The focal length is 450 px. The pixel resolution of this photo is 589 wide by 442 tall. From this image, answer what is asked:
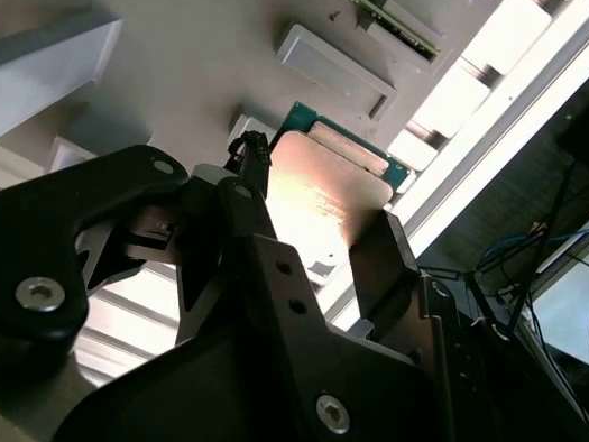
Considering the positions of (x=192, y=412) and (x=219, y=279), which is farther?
(x=219, y=279)

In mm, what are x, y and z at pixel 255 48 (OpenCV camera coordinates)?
(-19, -81, 209)

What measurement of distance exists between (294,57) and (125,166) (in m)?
0.121

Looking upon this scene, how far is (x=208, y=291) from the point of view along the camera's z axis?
9.9 centimetres

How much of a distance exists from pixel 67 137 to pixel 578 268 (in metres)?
1.281

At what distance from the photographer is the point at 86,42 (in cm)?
17.9

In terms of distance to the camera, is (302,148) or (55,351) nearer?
(55,351)

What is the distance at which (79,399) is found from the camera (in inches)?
2.54

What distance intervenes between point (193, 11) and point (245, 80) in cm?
3.8

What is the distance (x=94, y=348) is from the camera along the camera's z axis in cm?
32.1

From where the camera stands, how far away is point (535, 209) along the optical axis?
1.218 meters

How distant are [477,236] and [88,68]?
4.067 ft

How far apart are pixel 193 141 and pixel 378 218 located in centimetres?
12.0

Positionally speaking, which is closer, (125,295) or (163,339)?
(125,295)

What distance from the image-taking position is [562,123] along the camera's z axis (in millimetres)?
1086

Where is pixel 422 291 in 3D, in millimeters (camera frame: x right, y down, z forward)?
(34, 19, 119)

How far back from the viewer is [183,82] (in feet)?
0.711

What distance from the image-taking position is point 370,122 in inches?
8.93

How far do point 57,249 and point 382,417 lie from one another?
6.2 centimetres

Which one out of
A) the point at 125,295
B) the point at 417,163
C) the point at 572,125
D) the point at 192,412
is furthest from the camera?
the point at 572,125

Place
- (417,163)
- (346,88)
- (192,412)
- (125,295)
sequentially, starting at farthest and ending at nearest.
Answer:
(125,295)
(417,163)
(346,88)
(192,412)

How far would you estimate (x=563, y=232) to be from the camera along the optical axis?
113.8cm

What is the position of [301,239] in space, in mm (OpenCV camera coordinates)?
(2, 7, 160)
